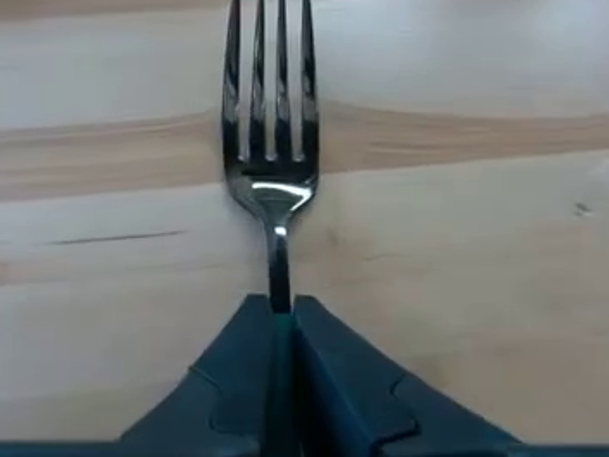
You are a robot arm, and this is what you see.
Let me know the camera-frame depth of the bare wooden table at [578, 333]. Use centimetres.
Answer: 10.4
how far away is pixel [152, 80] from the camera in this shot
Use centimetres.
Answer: 11.9
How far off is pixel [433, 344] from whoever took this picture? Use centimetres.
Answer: 10.2
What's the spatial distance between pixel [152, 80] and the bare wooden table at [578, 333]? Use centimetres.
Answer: 9.7
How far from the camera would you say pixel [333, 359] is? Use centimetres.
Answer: 8.0
